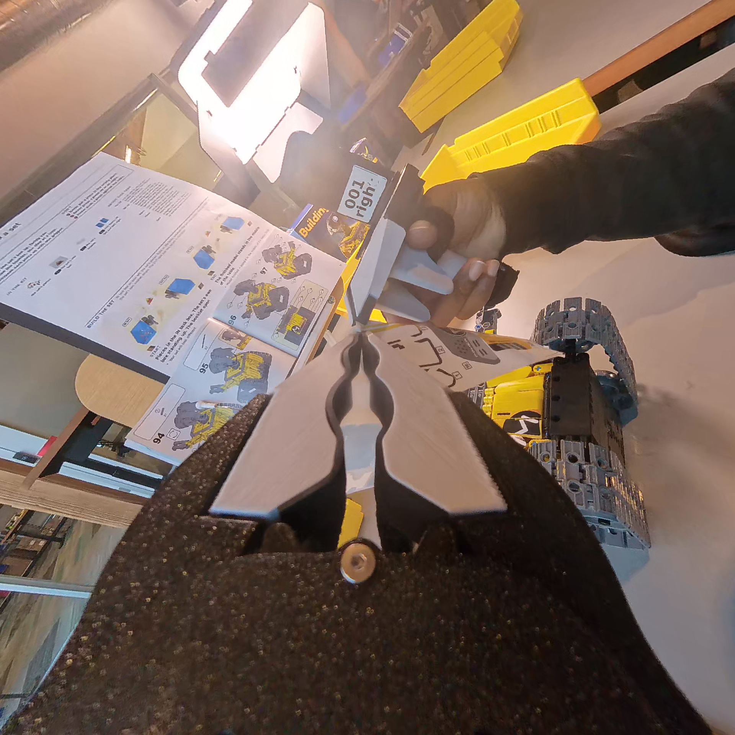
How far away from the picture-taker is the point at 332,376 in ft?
0.341

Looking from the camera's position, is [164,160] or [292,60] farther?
[164,160]

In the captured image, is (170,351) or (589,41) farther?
(589,41)

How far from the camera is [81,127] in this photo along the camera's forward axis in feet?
8.984

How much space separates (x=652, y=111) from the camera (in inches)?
17.58

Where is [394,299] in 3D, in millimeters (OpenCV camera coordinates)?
(18, -45, 204)

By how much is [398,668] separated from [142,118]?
483.0cm

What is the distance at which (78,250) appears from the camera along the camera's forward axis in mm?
415

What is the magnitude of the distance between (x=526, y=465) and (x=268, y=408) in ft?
0.230

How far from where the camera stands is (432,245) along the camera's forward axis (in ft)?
0.625

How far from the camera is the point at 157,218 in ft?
1.477

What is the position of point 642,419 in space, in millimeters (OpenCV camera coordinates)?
(241, 46, 270)

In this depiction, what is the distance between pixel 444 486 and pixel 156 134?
481.8 cm

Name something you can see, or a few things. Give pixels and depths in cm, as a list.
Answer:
- larger printed page (119,255): 41.8 cm

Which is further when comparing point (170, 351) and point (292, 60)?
point (292, 60)

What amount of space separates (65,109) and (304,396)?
424.7cm

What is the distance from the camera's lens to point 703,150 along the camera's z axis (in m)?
0.231

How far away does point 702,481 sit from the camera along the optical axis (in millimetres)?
227
